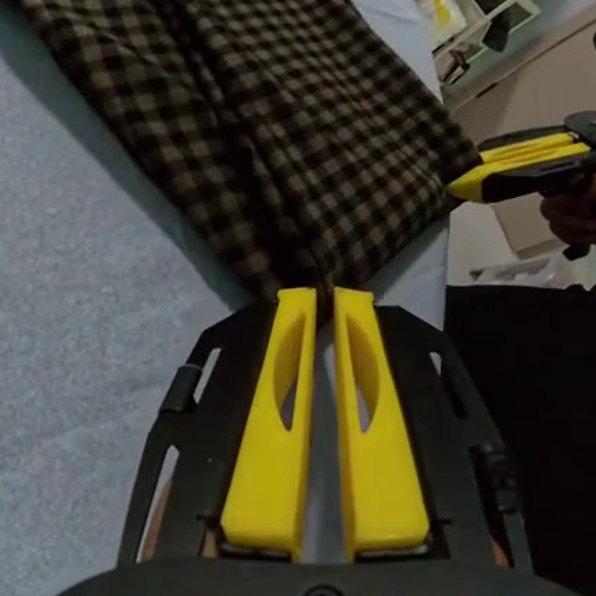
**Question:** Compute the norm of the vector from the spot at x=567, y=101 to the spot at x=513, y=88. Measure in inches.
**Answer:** 13.4 in

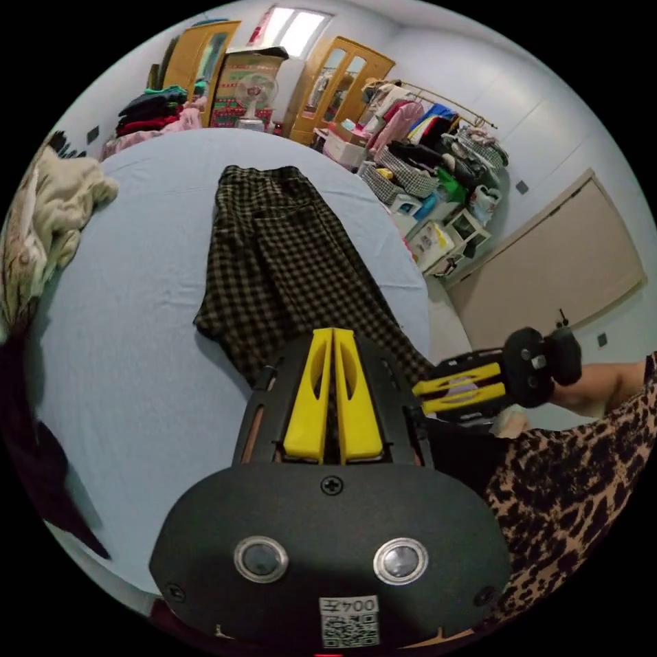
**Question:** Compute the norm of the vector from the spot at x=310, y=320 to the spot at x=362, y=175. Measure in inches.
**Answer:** 73.9 in

